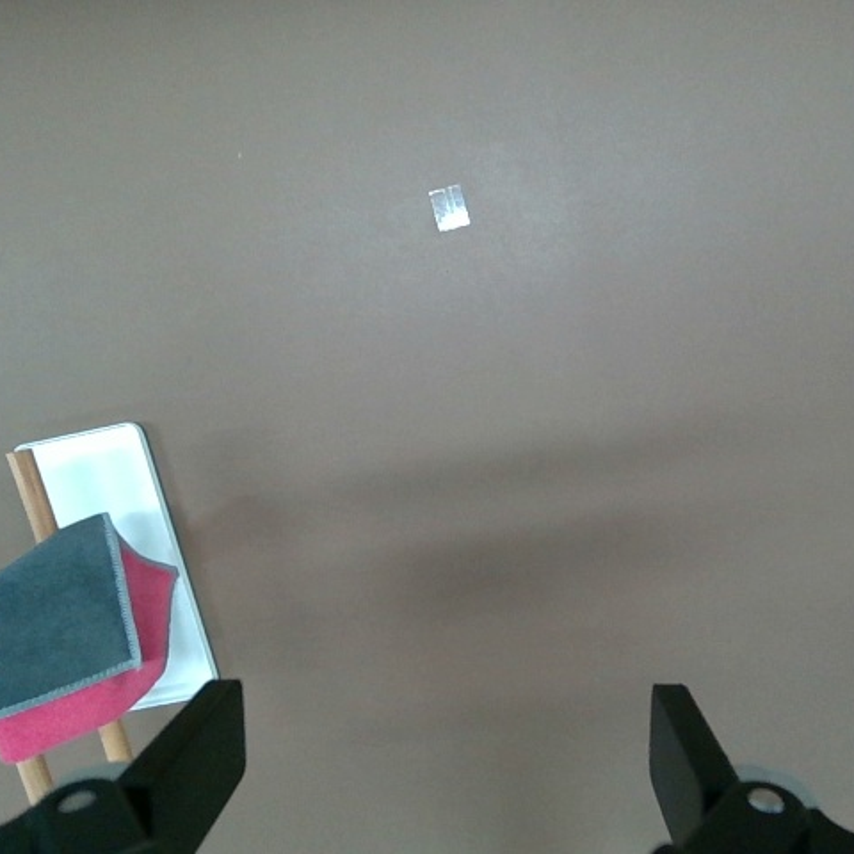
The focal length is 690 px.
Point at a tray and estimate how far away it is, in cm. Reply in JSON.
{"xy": [148, 516], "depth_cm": 55.4}
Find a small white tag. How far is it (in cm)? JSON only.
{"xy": [447, 207], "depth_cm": 50.5}
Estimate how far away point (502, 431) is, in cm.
53.5
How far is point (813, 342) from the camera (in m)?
0.517
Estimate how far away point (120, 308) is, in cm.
52.5
